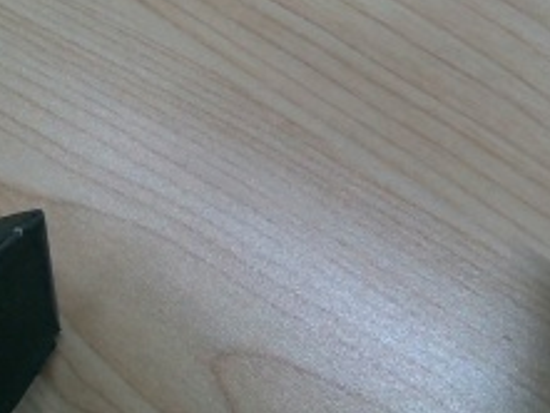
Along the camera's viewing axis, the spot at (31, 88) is 4.7in out.
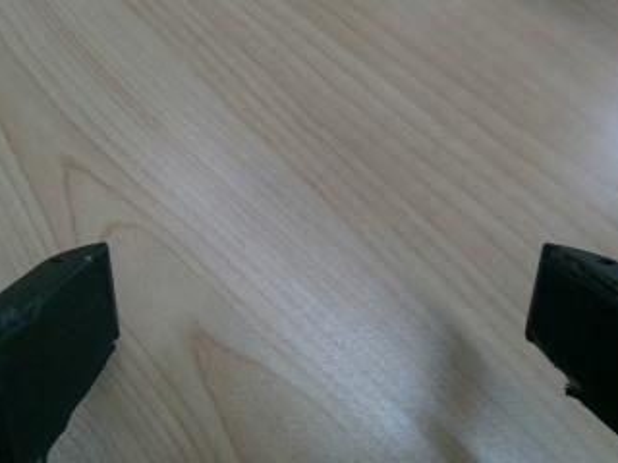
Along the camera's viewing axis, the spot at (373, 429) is 4.0in out.
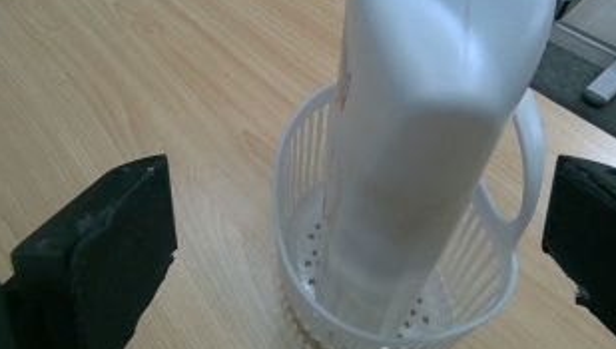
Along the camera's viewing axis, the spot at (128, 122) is 13.1in out.
